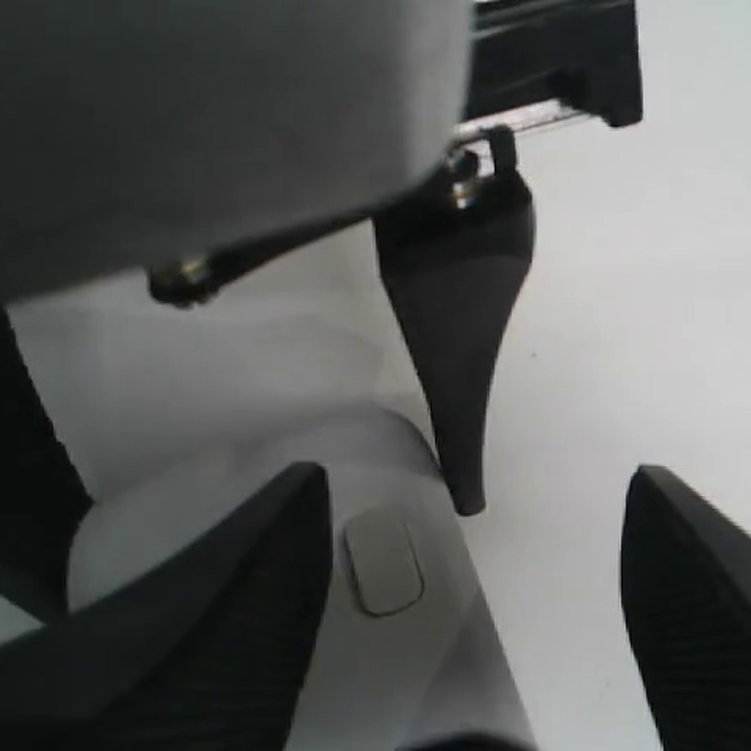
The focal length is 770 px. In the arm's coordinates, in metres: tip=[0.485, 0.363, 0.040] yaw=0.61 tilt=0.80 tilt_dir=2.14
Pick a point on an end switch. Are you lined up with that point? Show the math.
End switch: at (384, 565)
Spot straight below the gripper: (467, 584)
Offset right in the image ≈ -0.016 m
Offset up in the image ≈ 0.004 m
Image right, in the arm's axes = (cos(yaw), sin(yaw)) = (cos(0.61), sin(0.61)) = (0.820, 0.573)
Image up, in the arm's axes = (-sin(yaw), cos(yaw)) = (-0.573, 0.820)
Move = offset right * image right + offset up * image up = -0.016 * (0.820, 0.573) + 0.004 * (-0.573, 0.820) = (-0.015, -0.006) m
Goal = tip + move = (0.485, 0.363) + (-0.015, -0.006) = (0.470, 0.357) m
Distance to move = sqrt((-0.015)^2 + (-0.006)^2) = 0.016 m
Lined up (within 0.02 m)? 0.016 < 0.02, so yes
